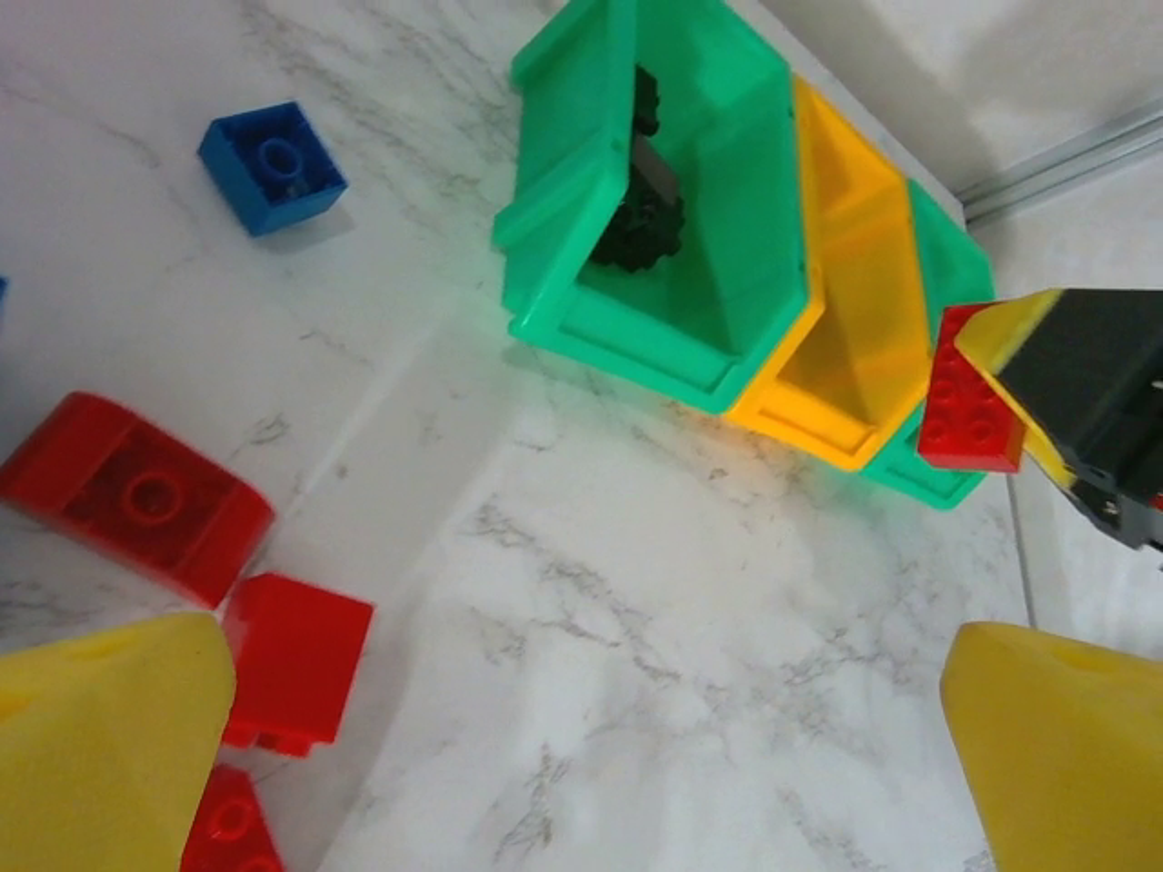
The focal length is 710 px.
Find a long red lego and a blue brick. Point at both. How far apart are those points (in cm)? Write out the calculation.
Long red lego: pixel (971, 431), depth ≈ 26.5 cm
Blue brick: pixel (264, 155), depth ≈ 22.6 cm
Offset across the image ≈ 26.4 cm
Depth offset = 26.5 - 22.6 = 3.9 cm
Total distance = √(offset across the image² + depth offset²) = √(26.4² + 3.9²) = 26.7 cm
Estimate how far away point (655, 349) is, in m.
0.30
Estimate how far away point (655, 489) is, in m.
0.34
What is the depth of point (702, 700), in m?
0.33
